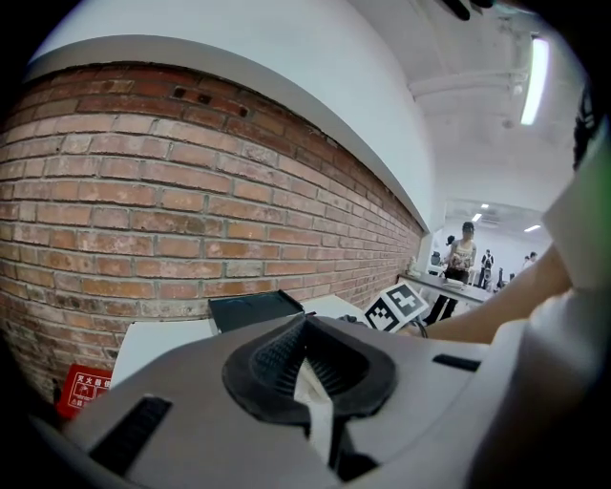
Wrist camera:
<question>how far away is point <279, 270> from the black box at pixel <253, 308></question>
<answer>16.3 centimeters.</answer>
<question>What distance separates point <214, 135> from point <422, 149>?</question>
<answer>191.7 centimeters.</answer>
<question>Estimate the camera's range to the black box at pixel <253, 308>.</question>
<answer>37.5 centimeters.</answer>
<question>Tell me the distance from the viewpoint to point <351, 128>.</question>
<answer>40.3 centimeters.</answer>
